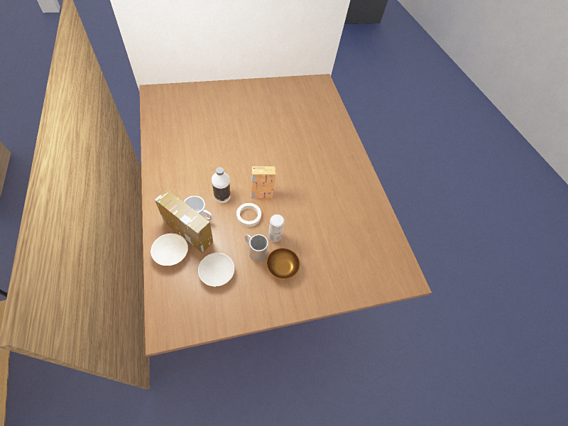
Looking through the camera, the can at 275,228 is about 1.22 m away.
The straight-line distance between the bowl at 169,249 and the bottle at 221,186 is 0.31 m.
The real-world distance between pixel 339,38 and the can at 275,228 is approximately 1.16 m.
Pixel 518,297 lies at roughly 2.13 m from the camera.
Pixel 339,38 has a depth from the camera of 1.75 m.
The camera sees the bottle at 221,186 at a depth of 1.29 m.
